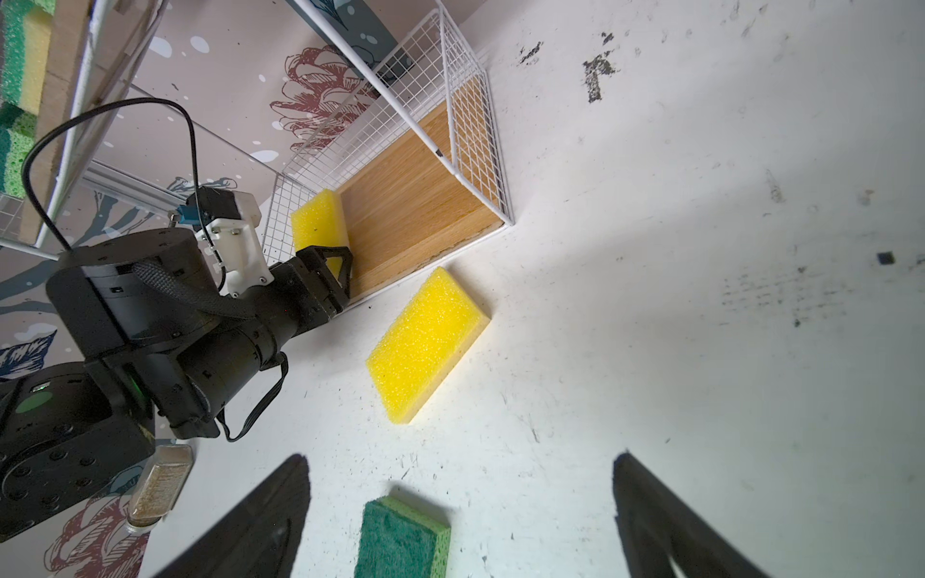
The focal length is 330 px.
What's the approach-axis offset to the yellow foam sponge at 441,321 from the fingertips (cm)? 16.5
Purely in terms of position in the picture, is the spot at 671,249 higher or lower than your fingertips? higher
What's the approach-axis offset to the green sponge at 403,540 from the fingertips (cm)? 6.7
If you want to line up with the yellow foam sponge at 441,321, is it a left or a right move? left
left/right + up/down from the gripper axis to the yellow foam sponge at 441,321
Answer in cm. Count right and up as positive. [-1.3, -5.9]
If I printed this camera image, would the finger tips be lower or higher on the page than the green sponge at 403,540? higher
